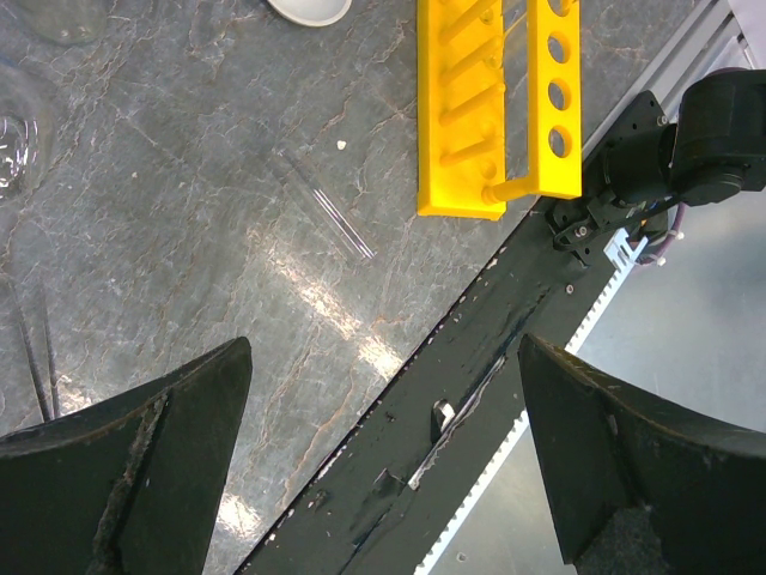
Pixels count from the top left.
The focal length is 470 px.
how far the yellow rack at x=461, y=83 from gripper fingers
No need to be exact.
Around 29 cm to the yellow rack at x=461, y=83.

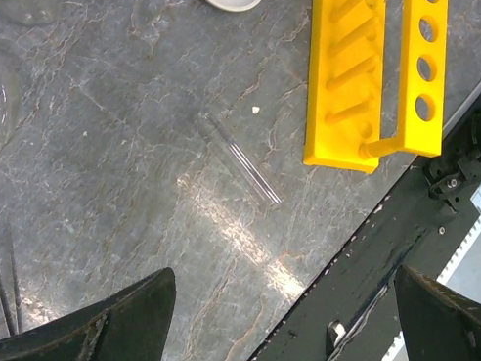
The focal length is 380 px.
how far the yellow rack at x=343, y=140 from gripper fingers
No need to be exact.
Around 24 cm to the yellow rack at x=343, y=140.

